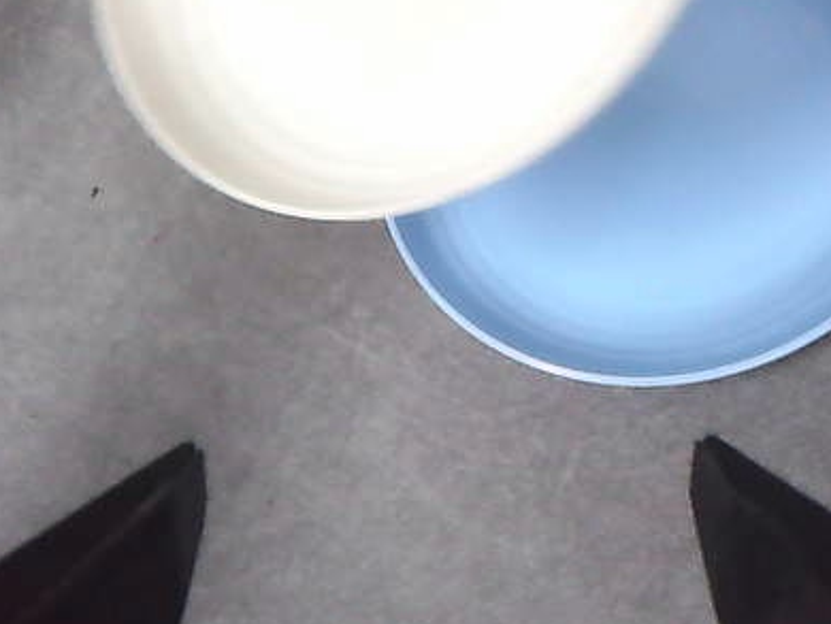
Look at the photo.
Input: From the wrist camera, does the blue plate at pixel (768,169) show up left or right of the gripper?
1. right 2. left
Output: 1. right
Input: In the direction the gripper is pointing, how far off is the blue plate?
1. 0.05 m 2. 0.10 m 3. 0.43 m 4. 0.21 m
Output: 4. 0.21 m
